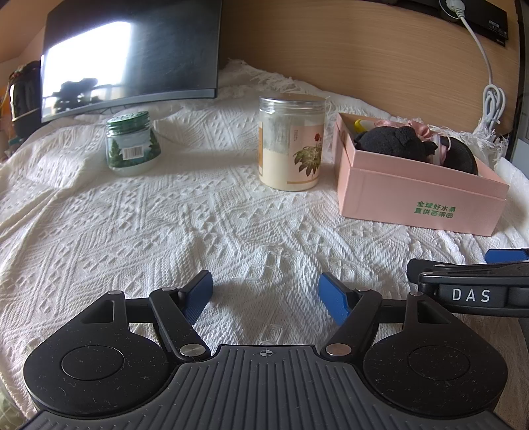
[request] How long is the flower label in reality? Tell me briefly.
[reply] Around 0.062 metres, longest side.
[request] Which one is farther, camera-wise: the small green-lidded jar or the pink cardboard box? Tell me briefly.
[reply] The small green-lidded jar is farther.
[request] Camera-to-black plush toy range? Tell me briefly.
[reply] Its depth is about 0.194 metres.
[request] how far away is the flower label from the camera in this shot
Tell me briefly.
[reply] Around 0.241 metres.
